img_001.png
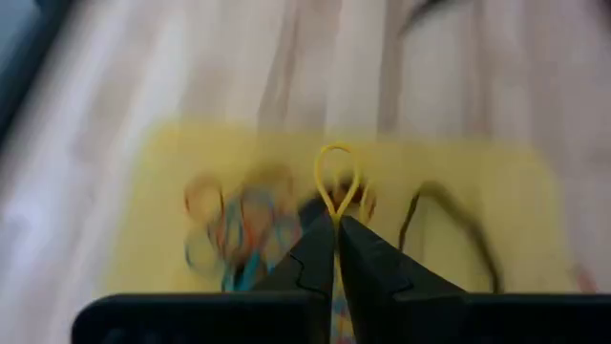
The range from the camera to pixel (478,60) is 29.0 centimetres.
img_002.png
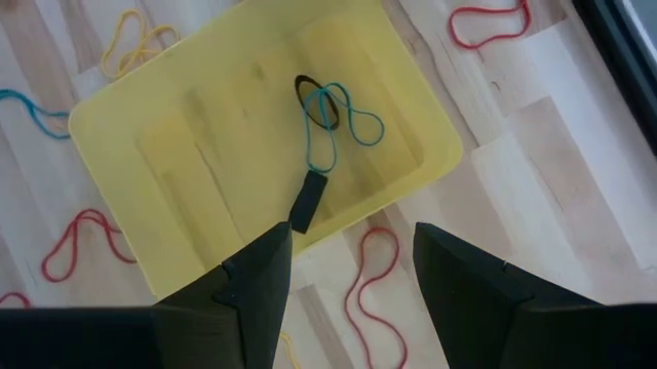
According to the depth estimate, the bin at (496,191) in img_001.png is 24.7 centimetres from the camera.
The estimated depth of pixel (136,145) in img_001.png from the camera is 26.9 centimetres.
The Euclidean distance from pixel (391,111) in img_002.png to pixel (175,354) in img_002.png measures 28.6 centimetres.
